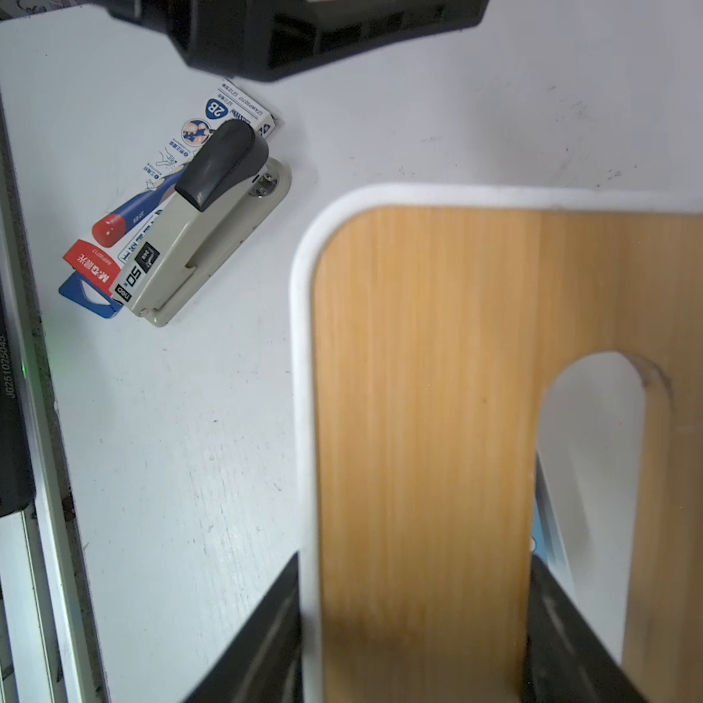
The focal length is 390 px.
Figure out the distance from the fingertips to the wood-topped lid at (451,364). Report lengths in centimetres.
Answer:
About 5.5cm straight-line.
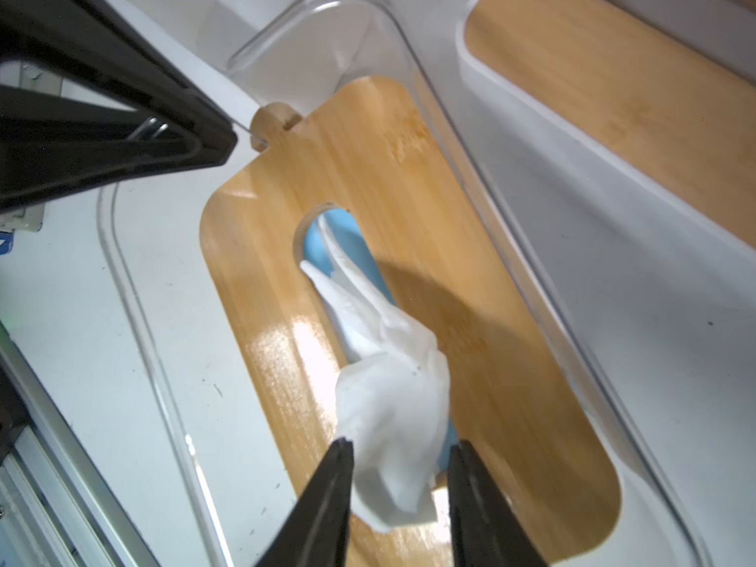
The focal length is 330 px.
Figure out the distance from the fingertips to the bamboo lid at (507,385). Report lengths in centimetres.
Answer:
About 4.3cm straight-line.
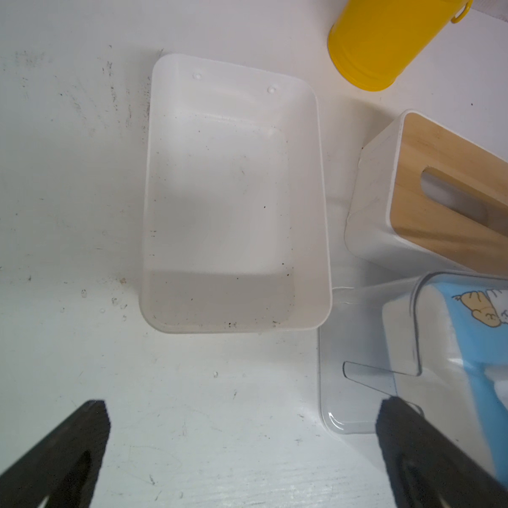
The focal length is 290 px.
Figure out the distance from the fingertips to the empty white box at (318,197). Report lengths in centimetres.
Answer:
About 15.7cm straight-line.
